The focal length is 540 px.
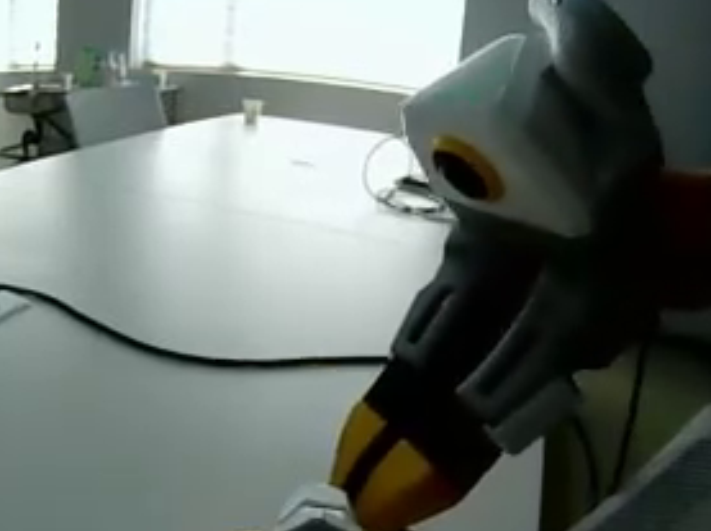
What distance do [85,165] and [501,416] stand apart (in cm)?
125.3

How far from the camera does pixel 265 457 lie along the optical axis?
15.51 inches

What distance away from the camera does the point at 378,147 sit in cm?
168.9

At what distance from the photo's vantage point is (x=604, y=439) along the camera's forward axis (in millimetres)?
1714

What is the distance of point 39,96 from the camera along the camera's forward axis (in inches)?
106.48

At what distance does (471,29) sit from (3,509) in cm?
240.1

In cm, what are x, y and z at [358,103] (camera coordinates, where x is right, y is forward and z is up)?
(1.9, 255.5, 78.2)

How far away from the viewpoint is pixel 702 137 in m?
2.00

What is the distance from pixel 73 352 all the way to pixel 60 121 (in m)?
2.95

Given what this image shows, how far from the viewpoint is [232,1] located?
2.57 m

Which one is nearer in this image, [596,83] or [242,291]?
[596,83]

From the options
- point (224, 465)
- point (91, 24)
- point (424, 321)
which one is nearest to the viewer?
point (424, 321)

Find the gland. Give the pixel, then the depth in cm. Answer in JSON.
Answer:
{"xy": [316, 529], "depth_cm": 11.3}

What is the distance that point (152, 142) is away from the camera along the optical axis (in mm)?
1473

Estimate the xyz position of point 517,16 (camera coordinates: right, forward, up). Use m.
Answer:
(0.716, 2.131, 1.087)

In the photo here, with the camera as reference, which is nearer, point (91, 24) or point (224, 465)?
point (224, 465)

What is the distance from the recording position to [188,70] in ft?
8.97

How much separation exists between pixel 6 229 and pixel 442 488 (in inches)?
33.55
